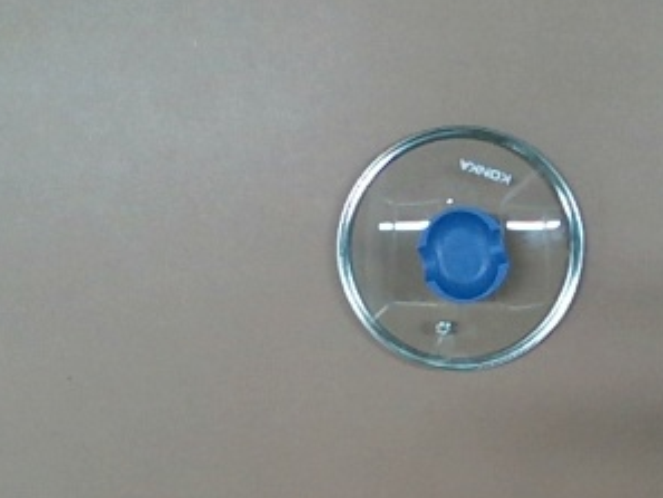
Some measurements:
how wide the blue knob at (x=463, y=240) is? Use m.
0.055 m
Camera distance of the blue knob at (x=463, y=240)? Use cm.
55.8 cm
